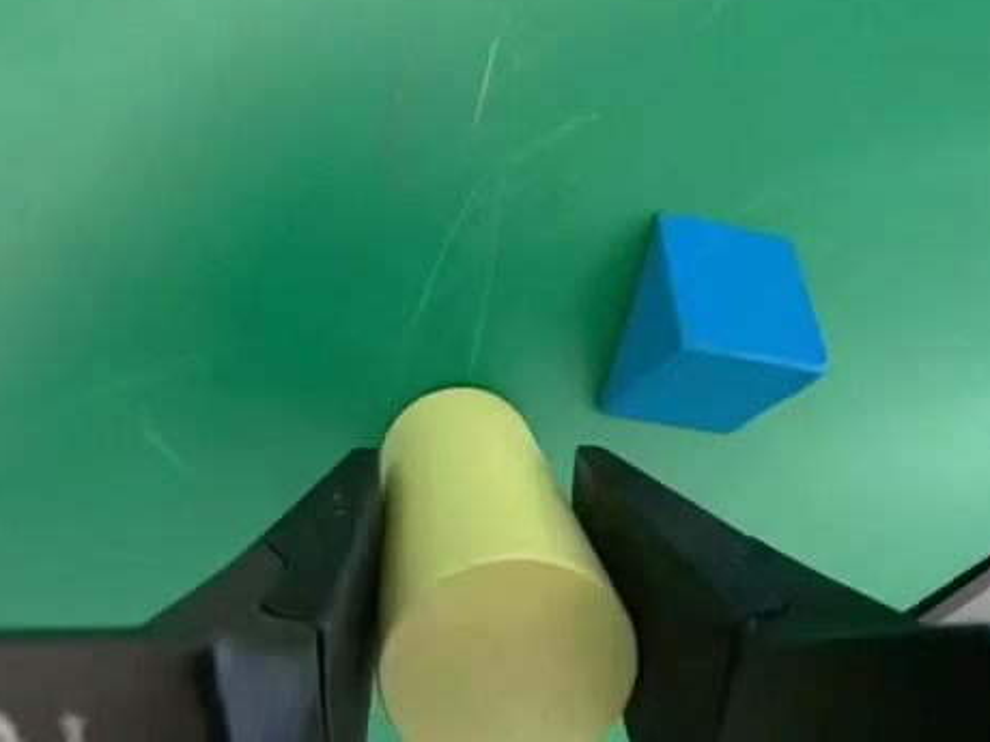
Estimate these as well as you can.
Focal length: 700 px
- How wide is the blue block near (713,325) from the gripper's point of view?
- ~1.3 inches.
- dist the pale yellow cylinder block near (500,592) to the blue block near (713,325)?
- ~2.5 inches.
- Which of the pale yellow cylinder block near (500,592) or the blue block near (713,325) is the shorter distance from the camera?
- The pale yellow cylinder block.
